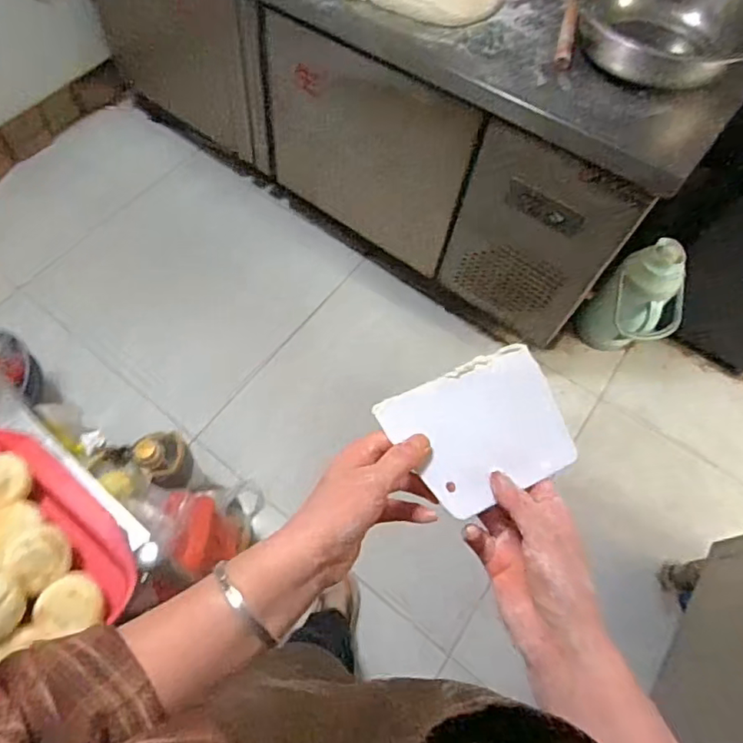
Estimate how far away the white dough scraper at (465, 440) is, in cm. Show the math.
Edges: (389, 441), (539, 366)
True span ≈ 12.3 cm
Span in the image = √((539 - 389)² + (441 - 366)²) = 168 px
Focal length ≈ 550 px
Depth = focal length · true span / span in the image = 550 · 12.3 / 168 = 40.3 cm
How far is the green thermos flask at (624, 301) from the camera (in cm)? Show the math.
Edges: (680, 242), (590, 346)
True span ≈ 35.7 cm
Span in the image = √((680 - 590)² + (346 - 242)²) = 138 px
Depth = focal length · true span / span in the image = 550 · 35.7 / 138 = 142.3 cm
